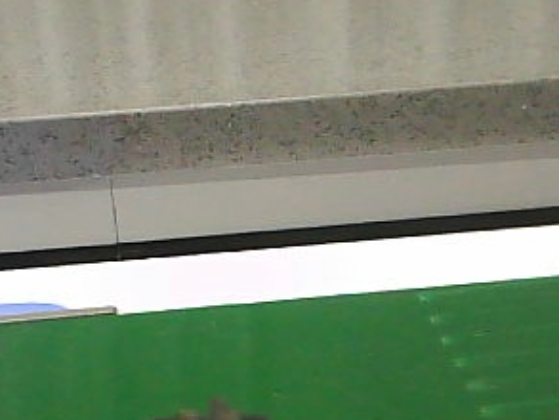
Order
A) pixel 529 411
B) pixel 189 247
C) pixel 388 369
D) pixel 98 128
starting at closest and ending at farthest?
1. pixel 529 411
2. pixel 388 369
3. pixel 98 128
4. pixel 189 247

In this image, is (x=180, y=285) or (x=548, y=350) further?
(x=180, y=285)

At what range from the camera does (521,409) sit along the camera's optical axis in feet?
1.022

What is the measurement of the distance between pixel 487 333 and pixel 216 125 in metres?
0.238

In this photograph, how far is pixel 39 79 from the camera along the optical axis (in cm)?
59.5

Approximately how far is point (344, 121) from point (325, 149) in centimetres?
2.0

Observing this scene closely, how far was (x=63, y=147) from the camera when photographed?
1.755 ft

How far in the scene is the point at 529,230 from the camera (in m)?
0.580

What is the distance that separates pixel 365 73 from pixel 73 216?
0.198m

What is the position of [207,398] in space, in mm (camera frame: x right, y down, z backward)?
(-25, 65, -321)

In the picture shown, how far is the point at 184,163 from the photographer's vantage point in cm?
54.9

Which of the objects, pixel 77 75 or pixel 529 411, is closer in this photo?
pixel 529 411

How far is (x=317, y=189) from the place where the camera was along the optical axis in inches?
22.71

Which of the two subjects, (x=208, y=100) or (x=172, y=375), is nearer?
(x=172, y=375)

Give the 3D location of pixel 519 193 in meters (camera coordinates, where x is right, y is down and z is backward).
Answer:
(0.148, -0.009, -0.598)

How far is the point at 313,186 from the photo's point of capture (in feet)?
1.886

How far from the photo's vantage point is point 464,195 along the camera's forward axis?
59.3 centimetres

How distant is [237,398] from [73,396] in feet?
0.192

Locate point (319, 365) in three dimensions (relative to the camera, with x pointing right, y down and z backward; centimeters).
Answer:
(1.4, 5.6, -33.7)

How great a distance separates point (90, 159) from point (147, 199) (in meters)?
0.044

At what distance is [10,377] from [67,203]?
0.762ft

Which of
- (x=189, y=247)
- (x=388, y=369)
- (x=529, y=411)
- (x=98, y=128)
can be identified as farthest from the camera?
(x=189, y=247)

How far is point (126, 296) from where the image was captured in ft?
1.725
